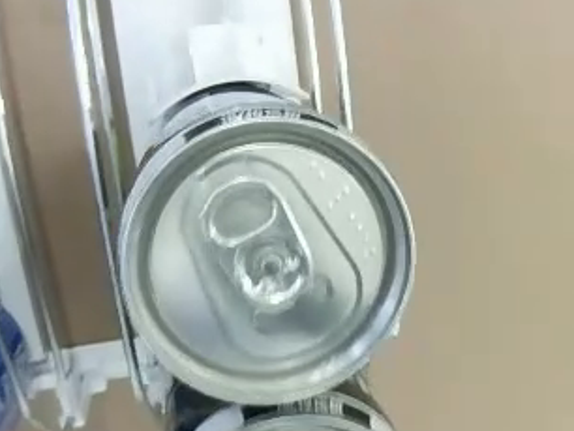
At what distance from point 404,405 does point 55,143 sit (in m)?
0.190

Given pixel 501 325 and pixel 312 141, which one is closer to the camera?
pixel 312 141

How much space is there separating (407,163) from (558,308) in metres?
0.103

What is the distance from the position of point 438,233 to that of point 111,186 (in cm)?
13.5

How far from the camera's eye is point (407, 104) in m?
0.268

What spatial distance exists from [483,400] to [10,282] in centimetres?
21.9

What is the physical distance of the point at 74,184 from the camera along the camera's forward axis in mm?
253

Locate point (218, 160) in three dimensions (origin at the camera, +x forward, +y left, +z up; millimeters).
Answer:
(119, 12, 10)

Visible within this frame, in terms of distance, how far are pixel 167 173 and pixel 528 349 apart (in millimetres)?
238

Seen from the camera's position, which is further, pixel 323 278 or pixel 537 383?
pixel 537 383

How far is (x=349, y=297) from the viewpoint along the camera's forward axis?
0.126 metres

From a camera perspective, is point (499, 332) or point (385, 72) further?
point (499, 332)

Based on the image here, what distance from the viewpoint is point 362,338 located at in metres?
0.128

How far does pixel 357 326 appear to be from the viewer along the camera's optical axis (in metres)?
0.128

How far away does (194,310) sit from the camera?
0.123 metres

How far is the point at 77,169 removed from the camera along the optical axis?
252mm

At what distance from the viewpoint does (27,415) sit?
10.42 inches

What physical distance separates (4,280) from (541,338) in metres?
0.239

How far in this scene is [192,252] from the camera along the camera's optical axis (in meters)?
0.121

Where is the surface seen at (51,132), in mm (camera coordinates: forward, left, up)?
(247, 89, 34)

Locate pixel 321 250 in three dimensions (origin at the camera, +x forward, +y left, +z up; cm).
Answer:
(12.4, -0.6, -0.6)

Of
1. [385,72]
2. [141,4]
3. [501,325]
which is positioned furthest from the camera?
[501,325]

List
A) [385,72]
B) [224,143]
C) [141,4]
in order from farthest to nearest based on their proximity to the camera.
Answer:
[385,72]
[141,4]
[224,143]
